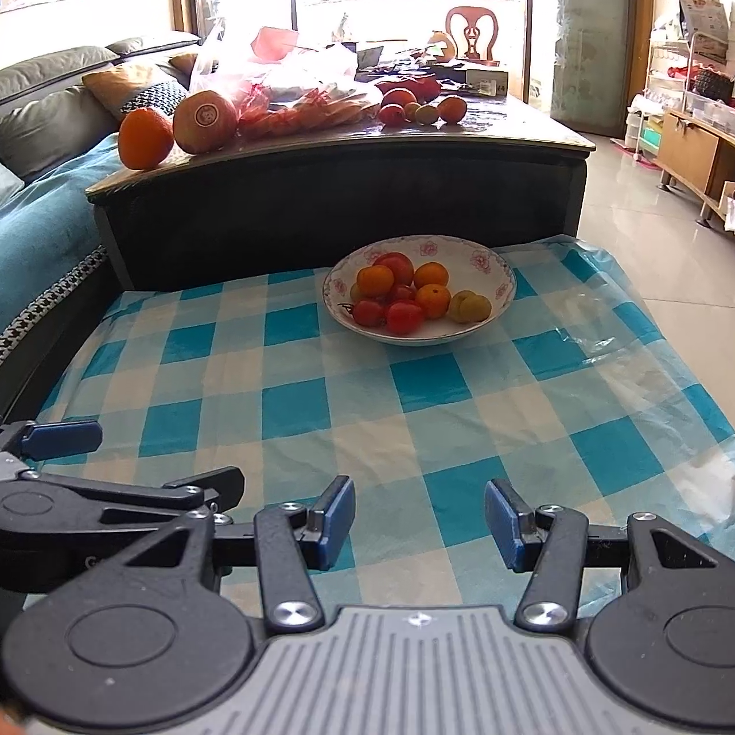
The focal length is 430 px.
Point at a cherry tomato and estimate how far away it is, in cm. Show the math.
Pixel: (403, 317)
Endpoints: (386, 320), (424, 315)
Apparent size = sqrt((424 - 386)**2 + (320 - 315)**2) = 38 px
Actual size ~ 3.3 cm
Distance from the camera = focal length * actual size / apparent size = 430 * 3.3 / 38 = 37.3 cm
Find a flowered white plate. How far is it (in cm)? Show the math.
Pixel: (473, 267)
Endpoints: (323, 290), (514, 290)
Apparent size = 514 - 323 = 191 px
Actual size ~ 17.9 cm
Distance from the camera = focal length * actual size / apparent size = 430 * 17.9 / 191 = 40.3 cm
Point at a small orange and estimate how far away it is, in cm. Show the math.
Pixel: (432, 272)
Endpoints: (413, 276), (448, 273)
Apparent size = sqrt((448 - 413)**2 + (276 - 273)**2) = 35 px
Actual size ~ 3.3 cm
Distance from the camera = focal length * actual size / apparent size = 430 * 3.3 / 35 = 40.5 cm
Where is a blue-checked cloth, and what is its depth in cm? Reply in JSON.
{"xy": [569, 399], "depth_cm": 32.5}
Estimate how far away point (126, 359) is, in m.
0.373
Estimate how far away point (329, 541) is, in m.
0.092
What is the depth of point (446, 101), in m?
0.422
